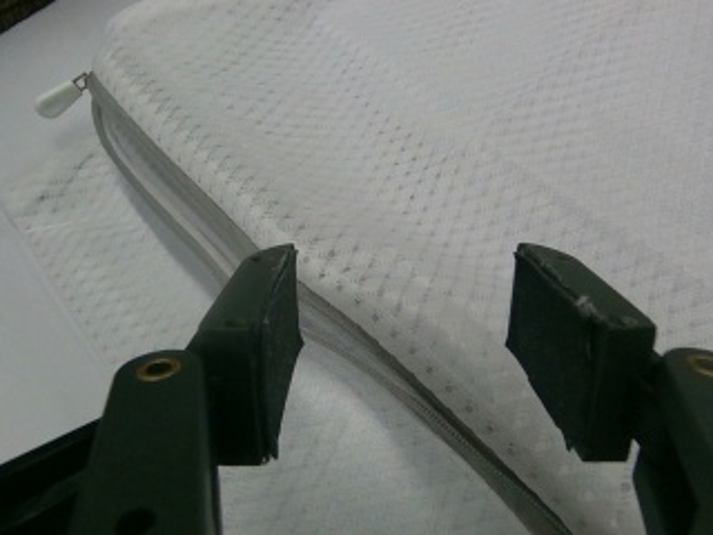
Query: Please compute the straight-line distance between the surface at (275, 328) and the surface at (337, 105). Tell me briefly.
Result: About 15.4 cm, straight-line.
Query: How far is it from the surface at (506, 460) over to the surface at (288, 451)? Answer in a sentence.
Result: They're about 6.6 cm apart.
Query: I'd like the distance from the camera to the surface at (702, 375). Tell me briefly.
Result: Maybe 6.3 cm.
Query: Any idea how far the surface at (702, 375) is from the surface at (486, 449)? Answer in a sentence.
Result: I get 6.6 cm.
